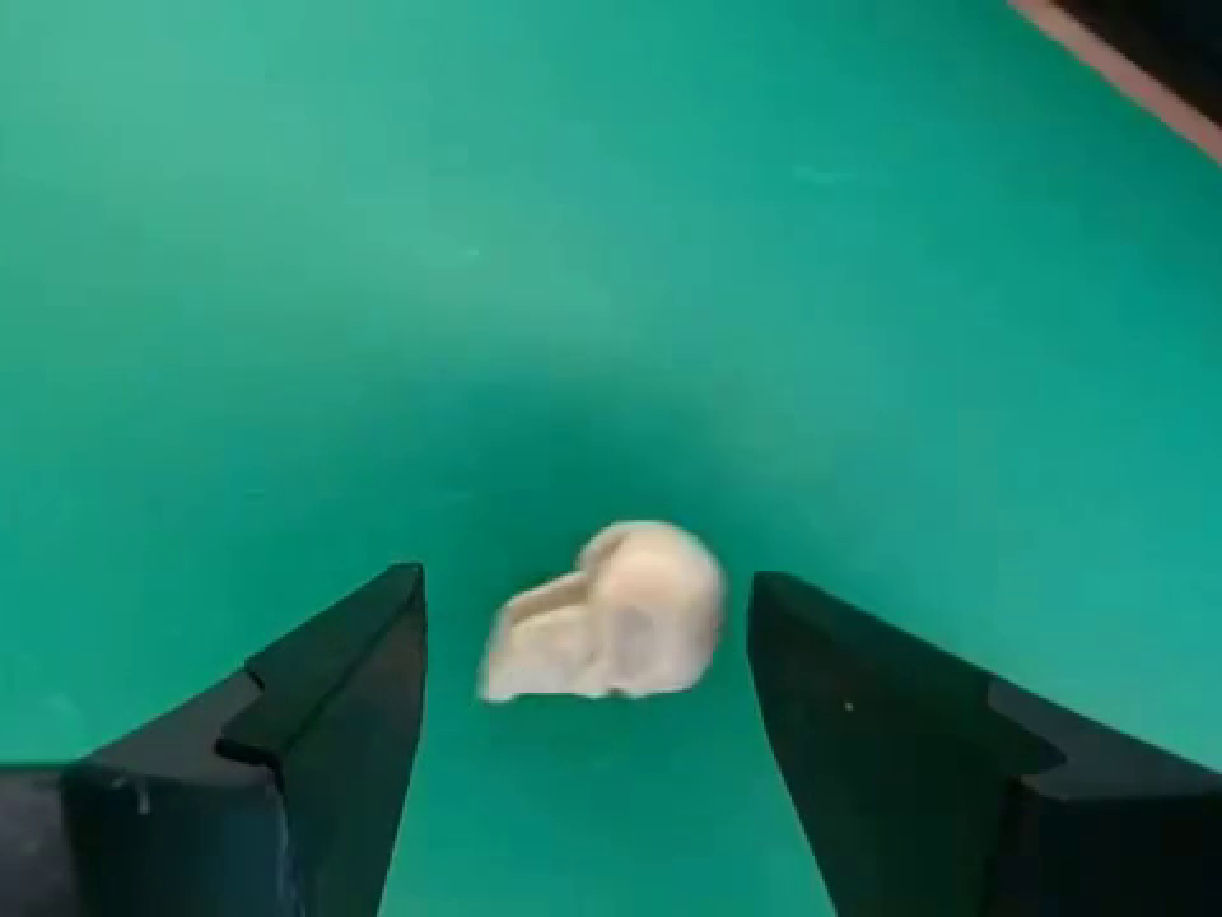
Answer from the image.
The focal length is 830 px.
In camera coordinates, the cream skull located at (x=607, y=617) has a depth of 4.2 in.
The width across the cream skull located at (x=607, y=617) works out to 1.2 in.
